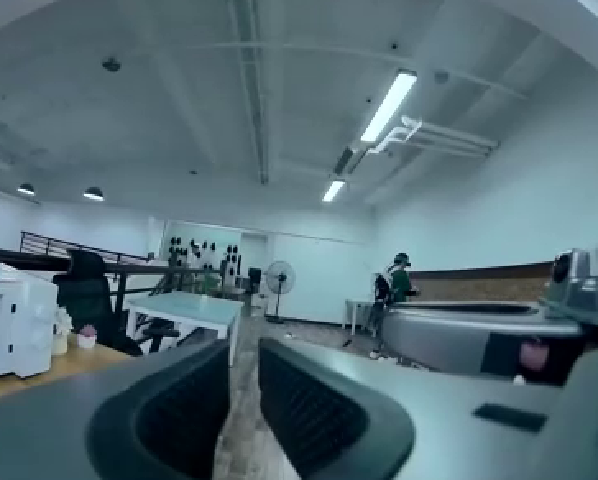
[INFO] the spot at pixel (53, 68) range from camera (meters): 1.5
[INFO] the spot at pixel (469, 263) range from camera (meters): 3.2
[INFO] the spot at pixel (232, 138) range from camera (meters): 3.6
[INFO] the spot at pixel (400, 120) range from camera (meters): 2.6
[INFO] the spot at pixel (132, 173) range from camera (meters): 4.2
